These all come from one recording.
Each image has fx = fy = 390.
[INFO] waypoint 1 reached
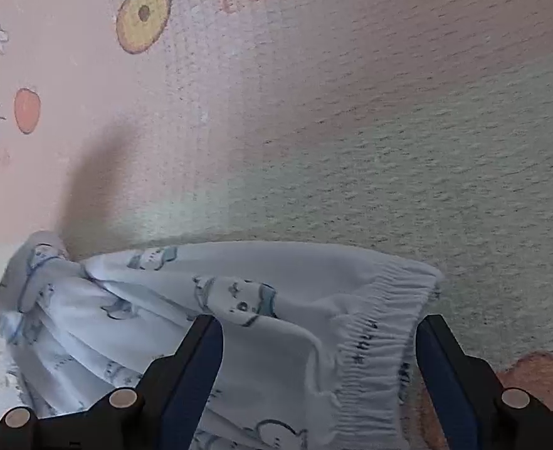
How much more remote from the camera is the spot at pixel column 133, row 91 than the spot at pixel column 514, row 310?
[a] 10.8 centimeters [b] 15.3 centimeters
b
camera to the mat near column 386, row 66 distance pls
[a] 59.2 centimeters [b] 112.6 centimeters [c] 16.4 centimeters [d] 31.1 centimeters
c
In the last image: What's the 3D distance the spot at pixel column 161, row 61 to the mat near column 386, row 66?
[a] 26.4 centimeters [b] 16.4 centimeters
b
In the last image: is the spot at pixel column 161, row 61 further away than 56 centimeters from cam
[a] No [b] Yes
a
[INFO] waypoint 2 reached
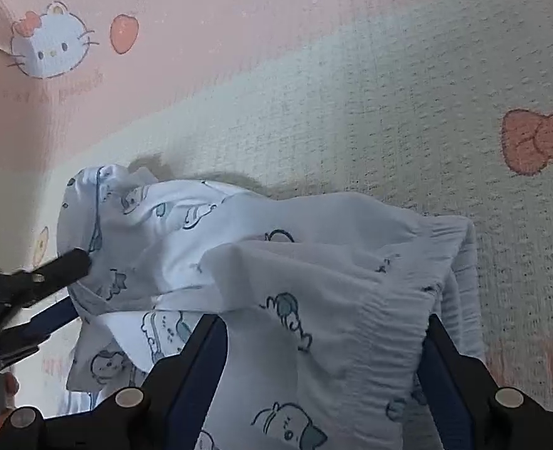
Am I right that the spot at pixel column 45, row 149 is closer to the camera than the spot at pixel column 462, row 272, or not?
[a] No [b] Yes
a
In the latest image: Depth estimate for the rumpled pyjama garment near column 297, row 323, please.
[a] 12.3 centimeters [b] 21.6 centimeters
a
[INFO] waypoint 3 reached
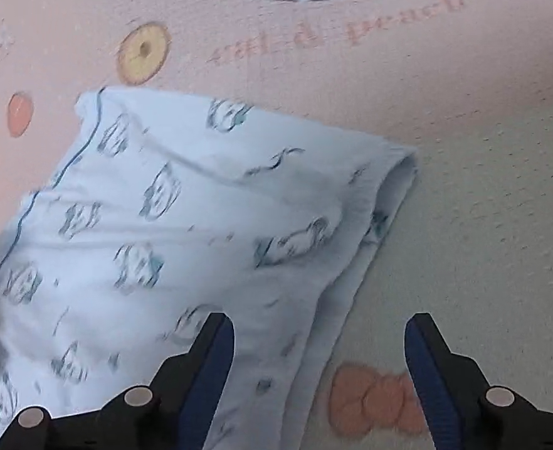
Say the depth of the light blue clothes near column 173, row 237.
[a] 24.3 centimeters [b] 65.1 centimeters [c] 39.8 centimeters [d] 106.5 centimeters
a
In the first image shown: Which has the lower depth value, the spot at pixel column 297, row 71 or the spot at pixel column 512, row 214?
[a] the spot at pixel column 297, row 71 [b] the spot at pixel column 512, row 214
b
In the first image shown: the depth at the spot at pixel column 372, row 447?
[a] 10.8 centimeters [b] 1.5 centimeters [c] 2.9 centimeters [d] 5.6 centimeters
a
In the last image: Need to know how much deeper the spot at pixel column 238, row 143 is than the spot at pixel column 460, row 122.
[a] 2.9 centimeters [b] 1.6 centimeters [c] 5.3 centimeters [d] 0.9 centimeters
c
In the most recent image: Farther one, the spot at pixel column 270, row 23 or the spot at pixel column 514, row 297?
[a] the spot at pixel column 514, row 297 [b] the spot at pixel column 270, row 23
b
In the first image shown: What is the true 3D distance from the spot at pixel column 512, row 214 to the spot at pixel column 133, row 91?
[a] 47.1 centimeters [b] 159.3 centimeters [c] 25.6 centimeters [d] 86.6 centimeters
c
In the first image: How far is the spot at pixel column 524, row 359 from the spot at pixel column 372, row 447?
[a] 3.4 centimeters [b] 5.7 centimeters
b
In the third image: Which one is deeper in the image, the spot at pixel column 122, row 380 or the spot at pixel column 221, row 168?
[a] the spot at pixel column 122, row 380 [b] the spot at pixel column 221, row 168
b
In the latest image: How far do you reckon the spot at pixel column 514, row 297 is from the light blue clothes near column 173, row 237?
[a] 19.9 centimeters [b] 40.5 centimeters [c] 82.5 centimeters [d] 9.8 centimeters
a
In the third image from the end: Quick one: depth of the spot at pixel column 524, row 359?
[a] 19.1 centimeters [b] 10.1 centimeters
b
